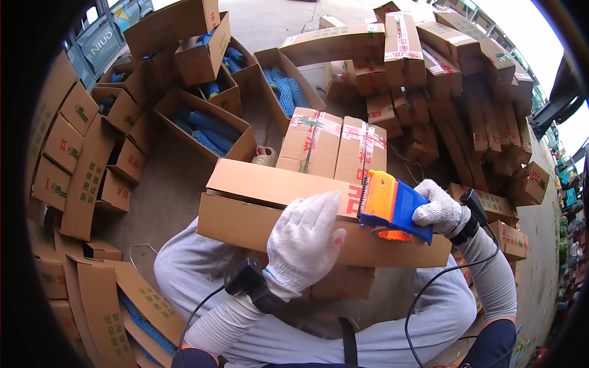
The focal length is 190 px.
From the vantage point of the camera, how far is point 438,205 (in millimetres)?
220

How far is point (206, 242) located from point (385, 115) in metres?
0.827

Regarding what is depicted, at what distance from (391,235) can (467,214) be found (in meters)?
0.143

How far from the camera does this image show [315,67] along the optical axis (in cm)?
103.1

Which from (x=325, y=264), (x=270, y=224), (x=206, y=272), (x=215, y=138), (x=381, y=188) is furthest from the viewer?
(x=215, y=138)

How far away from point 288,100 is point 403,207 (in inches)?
27.09

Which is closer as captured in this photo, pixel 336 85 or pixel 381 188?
pixel 381 188

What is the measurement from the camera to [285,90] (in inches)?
29.72

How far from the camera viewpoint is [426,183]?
25.5cm

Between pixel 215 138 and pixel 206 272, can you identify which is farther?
pixel 215 138

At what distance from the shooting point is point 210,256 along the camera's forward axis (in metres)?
0.410

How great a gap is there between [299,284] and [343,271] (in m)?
0.204

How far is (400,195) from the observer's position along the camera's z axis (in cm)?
21.7

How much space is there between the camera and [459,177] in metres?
0.756

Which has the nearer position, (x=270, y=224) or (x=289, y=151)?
(x=270, y=224)

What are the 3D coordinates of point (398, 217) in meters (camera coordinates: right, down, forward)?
(0.105, 0.036, 0.207)

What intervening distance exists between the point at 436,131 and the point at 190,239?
3.579 feet

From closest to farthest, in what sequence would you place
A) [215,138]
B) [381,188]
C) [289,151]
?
[381,188] < [289,151] < [215,138]

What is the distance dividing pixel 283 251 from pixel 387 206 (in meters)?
0.149

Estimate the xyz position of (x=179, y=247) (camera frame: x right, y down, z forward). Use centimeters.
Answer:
(-31.1, 14.0, 34.7)

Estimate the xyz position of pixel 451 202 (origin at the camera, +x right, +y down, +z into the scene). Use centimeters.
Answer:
(21.3, 2.3, 22.8)

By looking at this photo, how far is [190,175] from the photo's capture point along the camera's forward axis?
70.5 centimetres

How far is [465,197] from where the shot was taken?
255 mm
